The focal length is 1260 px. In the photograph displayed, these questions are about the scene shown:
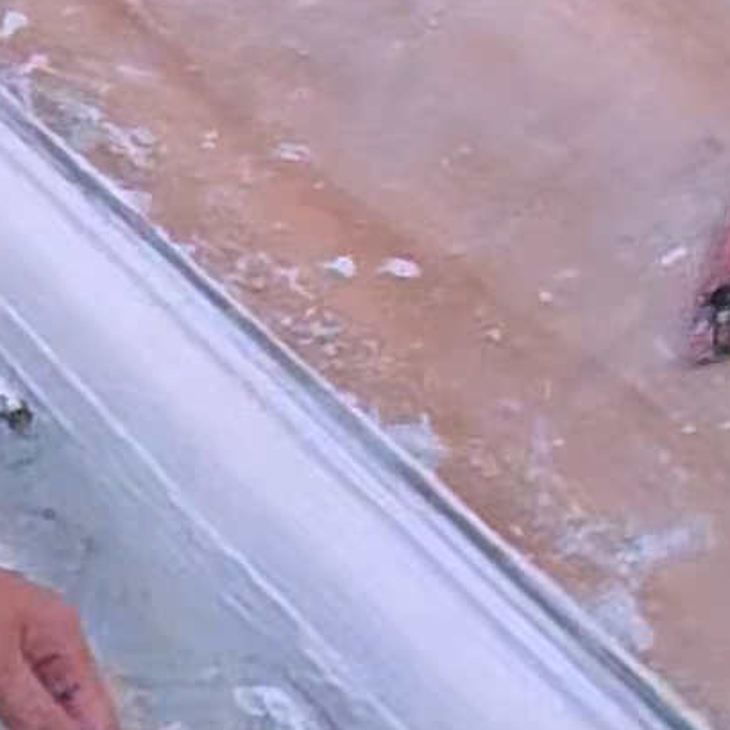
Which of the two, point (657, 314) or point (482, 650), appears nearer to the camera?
point (482, 650)

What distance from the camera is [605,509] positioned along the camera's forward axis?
0.640 meters

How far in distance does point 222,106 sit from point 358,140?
0.300ft

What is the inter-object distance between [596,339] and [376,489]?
0.585 ft

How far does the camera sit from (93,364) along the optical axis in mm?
639

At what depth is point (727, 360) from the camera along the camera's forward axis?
675 mm

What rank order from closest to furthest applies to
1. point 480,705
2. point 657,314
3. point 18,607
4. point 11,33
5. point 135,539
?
point 18,607 → point 480,705 → point 135,539 → point 657,314 → point 11,33

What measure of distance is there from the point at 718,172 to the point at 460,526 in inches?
11.58

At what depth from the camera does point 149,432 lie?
61.7cm

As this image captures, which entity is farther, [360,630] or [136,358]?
[136,358]

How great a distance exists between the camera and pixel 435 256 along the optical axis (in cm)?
73.2

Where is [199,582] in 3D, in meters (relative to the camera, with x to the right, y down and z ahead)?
(-0.077, 0.100, 0.589)

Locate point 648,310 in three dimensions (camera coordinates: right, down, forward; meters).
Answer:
(0.153, -0.031, 0.700)

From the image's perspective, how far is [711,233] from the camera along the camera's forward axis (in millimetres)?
720

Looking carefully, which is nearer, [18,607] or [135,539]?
[18,607]

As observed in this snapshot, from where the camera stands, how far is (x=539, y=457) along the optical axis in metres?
0.657

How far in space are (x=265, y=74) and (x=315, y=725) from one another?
1.424 feet

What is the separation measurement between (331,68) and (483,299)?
0.211 meters

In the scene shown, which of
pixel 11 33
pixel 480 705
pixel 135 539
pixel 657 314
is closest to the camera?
pixel 480 705

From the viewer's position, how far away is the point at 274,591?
0.571m

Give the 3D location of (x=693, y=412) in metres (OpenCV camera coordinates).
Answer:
(0.167, 0.023, 0.667)

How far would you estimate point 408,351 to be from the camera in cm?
69.5

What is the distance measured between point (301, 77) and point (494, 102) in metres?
0.127
